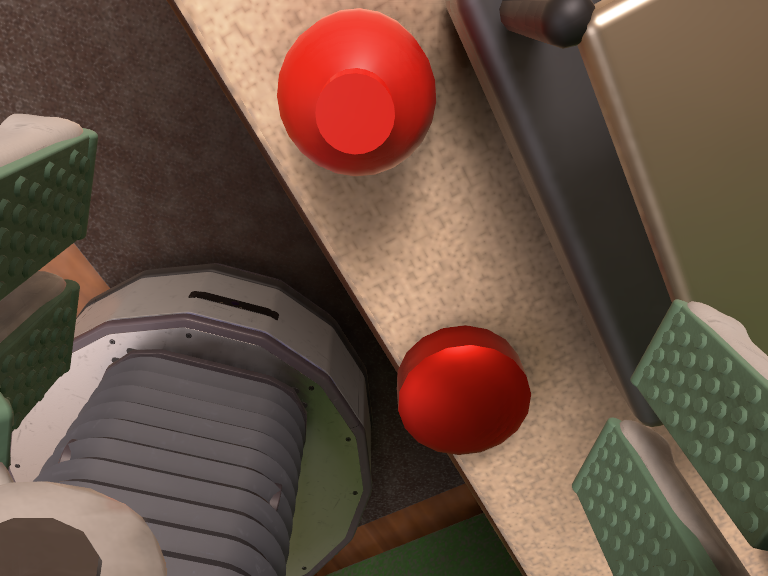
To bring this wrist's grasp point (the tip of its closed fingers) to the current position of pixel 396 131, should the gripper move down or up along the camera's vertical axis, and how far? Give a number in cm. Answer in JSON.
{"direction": "up", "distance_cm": 6.9}

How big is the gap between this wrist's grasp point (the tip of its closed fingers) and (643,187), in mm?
115

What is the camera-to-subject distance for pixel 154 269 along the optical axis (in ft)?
3.528

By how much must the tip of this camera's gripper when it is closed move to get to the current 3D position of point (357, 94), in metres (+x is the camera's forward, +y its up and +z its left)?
(0.091, 0.076, 0.006)

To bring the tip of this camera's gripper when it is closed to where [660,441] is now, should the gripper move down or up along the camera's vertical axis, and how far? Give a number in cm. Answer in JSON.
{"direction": "down", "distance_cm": 2.3}

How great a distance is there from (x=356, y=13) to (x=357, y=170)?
2.32 inches

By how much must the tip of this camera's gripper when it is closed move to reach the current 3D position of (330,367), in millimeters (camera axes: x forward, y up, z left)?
(868, -116, 81)

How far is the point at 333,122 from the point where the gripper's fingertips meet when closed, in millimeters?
118

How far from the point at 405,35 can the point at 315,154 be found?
57mm

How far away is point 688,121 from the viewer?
0.187m

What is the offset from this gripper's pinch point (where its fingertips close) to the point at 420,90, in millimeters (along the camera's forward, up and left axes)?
(114, 85, -17)

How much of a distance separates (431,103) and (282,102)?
5.9cm

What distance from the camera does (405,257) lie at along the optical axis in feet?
1.132

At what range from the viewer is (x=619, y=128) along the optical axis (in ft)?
0.621

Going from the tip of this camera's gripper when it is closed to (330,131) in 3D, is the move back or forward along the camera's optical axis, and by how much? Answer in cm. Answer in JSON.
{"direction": "forward", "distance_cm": 9.7}

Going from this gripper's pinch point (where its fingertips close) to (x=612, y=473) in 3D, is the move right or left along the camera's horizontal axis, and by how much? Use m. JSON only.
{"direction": "right", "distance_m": 0.051}

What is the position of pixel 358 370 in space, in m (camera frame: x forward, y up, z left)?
(1.131, -0.147, 0.045)

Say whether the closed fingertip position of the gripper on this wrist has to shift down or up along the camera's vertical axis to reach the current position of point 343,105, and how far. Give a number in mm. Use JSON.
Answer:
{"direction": "up", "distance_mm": 73}

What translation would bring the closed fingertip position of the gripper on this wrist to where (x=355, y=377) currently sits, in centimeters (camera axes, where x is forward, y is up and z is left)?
(96.7, -14.6, 4.6)

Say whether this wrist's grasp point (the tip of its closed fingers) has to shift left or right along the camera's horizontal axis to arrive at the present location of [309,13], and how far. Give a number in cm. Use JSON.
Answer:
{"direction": "left", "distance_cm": 3.1}
